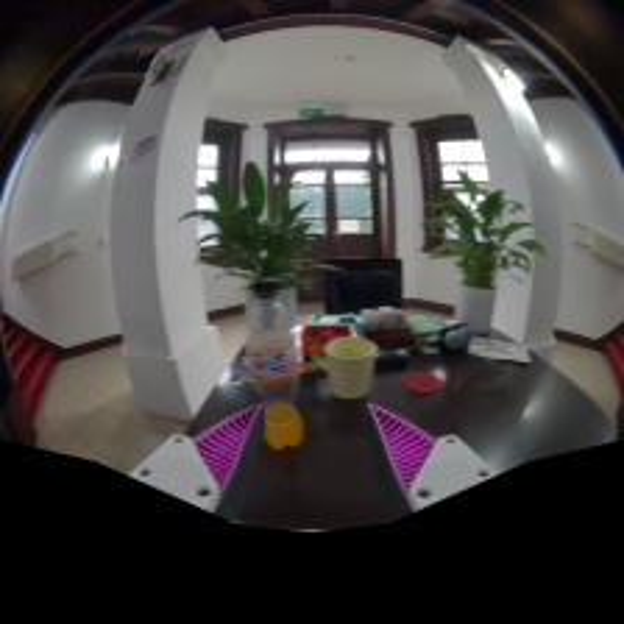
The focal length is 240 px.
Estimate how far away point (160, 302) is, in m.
1.05
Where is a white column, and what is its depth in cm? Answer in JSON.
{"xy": [168, 224], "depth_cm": 104.5}
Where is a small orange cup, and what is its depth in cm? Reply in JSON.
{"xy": [282, 427], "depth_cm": 32.6}
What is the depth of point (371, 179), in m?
3.18
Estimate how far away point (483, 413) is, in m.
0.36
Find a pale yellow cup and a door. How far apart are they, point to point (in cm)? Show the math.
Pale yellow cup: at (349, 366), depth ≈ 41.4 cm
Door: at (341, 196), depth ≈ 330.4 cm
Difference in the image plane ≈ 181.5 cm
Depth difference = 330.4 - 41.4 = 289.0 cm
Distance = √(difference in the image plane² + depth difference²) = √(181.5² + 289.0²) = 341.3 cm
